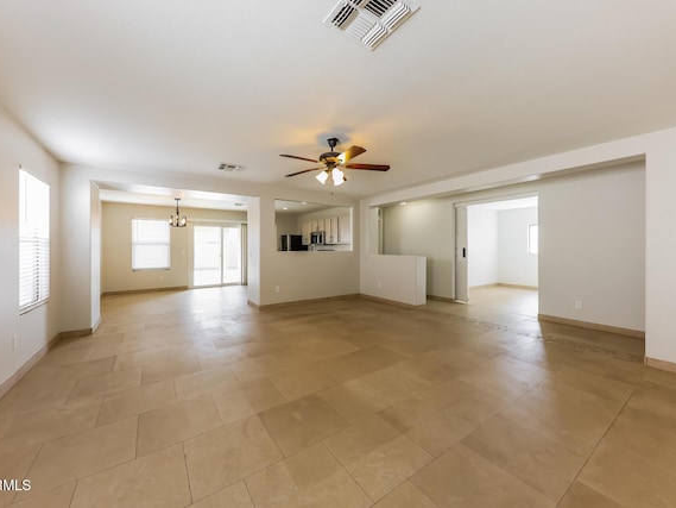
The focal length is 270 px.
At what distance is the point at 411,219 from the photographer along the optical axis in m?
7.55

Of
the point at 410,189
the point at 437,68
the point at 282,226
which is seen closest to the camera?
the point at 437,68

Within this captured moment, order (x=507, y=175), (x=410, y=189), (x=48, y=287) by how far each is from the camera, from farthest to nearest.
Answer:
(x=410, y=189), (x=507, y=175), (x=48, y=287)

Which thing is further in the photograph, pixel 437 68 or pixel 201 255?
pixel 201 255

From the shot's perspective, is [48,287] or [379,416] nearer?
[379,416]

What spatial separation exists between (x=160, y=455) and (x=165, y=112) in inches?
111

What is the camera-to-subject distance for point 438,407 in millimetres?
2285

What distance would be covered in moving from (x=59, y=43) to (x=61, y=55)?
5.7 inches

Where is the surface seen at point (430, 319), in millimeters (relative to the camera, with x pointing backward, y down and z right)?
(-5080, 1211, 1693)

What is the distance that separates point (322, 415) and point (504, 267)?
928 cm

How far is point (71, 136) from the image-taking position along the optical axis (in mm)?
2943

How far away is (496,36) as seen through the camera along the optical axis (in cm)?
171

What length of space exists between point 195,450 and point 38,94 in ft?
10.2

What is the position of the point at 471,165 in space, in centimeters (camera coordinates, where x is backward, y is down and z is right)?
(-435, -139, 208)

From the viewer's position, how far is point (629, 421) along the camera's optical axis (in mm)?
2152

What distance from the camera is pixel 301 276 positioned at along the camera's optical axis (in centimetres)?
632

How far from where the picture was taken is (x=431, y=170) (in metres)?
4.62

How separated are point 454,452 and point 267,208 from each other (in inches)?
200

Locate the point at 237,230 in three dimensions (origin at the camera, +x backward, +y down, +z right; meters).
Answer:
(-9.34, -0.84, -3.60)

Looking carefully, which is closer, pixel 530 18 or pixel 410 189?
pixel 530 18

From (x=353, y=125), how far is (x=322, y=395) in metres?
2.67

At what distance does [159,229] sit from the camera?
797 centimetres

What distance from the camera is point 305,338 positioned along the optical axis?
394 centimetres
